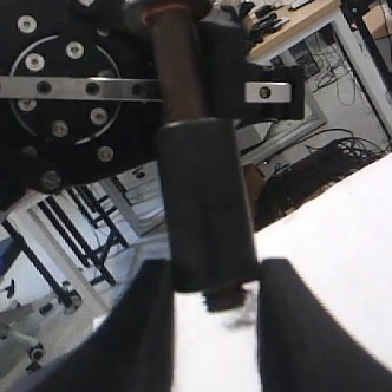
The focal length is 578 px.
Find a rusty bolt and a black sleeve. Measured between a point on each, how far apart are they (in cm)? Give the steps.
Rusty bolt: at (169, 23), depth ≈ 12.9 cm
Black sleeve: at (207, 210), depth ≈ 11.4 cm
Offset across the image ≈ 4.1 cm
Depth offset = 12.9 − 11.4 = 1.5 cm
Straight-line distance = √(offset across the image² + depth offset²) = √(4.1² + 1.5²) = 4.4 cm
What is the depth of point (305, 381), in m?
0.07
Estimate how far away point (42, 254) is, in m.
2.65
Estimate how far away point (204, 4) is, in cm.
13.3
